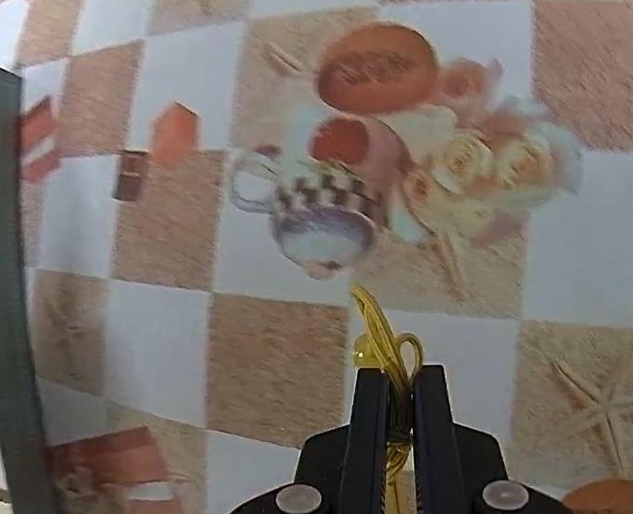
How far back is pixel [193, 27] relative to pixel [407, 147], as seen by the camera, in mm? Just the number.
53
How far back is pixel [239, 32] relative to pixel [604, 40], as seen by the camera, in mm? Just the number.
71
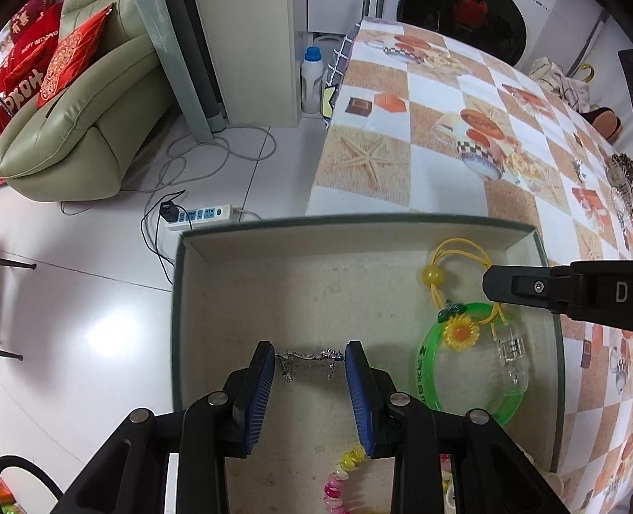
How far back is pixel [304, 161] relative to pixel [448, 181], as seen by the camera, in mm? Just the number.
704
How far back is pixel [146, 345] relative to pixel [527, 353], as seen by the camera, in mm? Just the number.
518
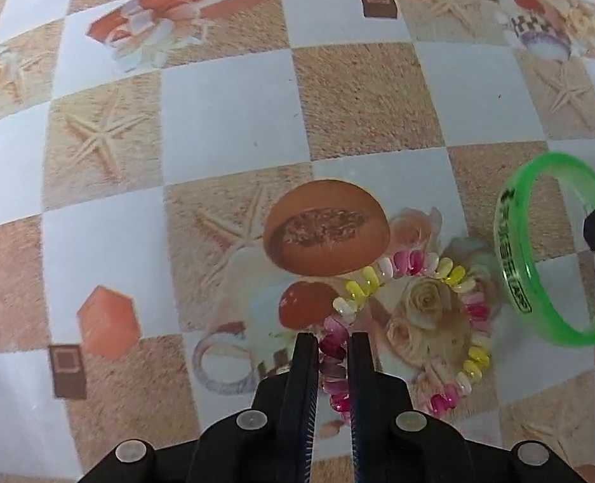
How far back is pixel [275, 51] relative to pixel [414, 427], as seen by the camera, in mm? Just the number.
113
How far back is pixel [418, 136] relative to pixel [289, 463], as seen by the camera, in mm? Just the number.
112
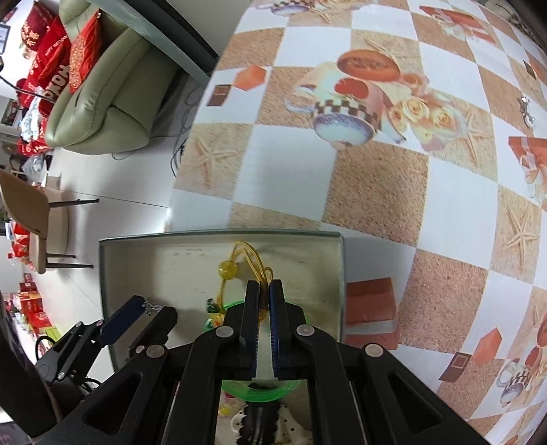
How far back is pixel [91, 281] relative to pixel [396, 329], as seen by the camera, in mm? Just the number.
1005
